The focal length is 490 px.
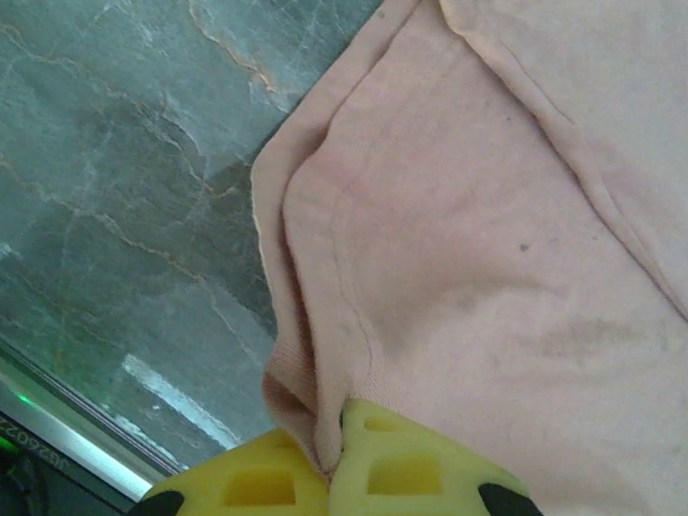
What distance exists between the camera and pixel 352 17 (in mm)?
175

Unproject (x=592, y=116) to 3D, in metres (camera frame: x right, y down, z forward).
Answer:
(0.112, -0.064, 0.222)

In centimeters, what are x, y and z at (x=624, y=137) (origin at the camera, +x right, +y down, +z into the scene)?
(13.3, -5.7, 23.3)

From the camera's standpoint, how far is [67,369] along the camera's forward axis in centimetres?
16.5

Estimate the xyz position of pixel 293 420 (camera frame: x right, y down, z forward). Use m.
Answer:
(-0.009, 0.028, 0.084)

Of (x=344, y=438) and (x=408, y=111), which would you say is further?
(x=408, y=111)

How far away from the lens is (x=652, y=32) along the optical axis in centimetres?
22.8

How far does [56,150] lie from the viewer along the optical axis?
0.488 ft

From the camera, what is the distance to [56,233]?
154 mm

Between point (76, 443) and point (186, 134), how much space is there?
0.116m

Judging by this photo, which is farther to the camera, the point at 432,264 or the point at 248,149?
the point at 432,264

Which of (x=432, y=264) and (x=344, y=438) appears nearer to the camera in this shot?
(x=344, y=438)

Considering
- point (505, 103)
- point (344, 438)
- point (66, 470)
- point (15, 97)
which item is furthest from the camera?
point (505, 103)

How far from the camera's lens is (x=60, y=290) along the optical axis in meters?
0.158

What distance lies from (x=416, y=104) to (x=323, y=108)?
0.038 metres

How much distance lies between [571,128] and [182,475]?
0.213 metres

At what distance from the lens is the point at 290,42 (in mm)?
168

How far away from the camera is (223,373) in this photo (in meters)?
0.187

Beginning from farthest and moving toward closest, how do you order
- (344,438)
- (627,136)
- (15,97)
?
(627,136) → (15,97) → (344,438)

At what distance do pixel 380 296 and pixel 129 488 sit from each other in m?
0.120

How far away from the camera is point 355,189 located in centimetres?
18.5

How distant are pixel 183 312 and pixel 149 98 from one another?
2.96 inches

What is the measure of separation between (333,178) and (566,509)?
0.231 meters
